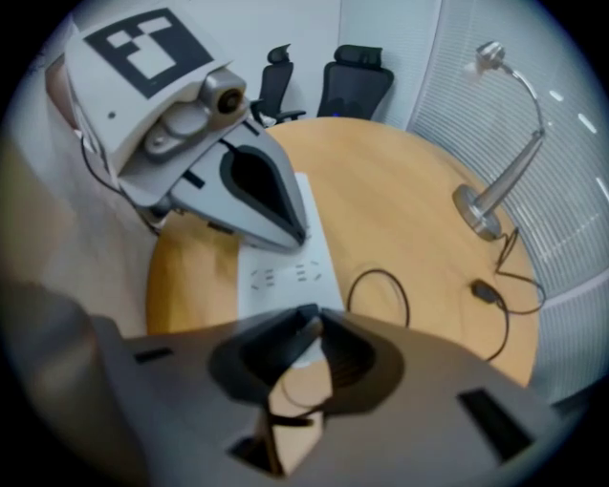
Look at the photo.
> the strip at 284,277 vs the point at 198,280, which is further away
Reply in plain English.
Between the strip at 284,277 and the point at 198,280, the greater distance from the camera belongs to the point at 198,280.
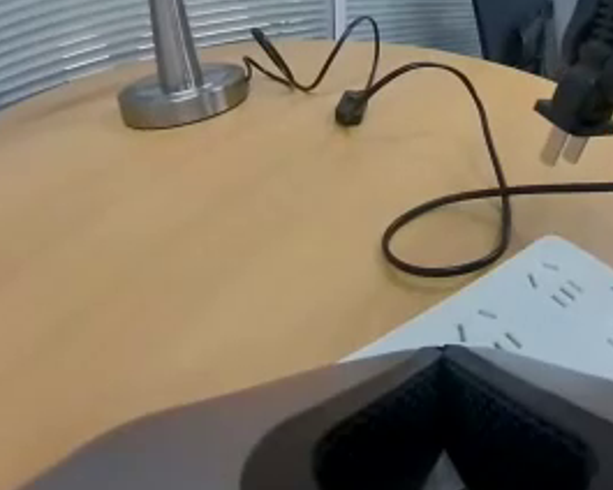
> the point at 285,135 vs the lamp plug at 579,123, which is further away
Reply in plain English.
Between the point at 285,135 and the lamp plug at 579,123, the greater distance from the camera belongs to the point at 285,135.
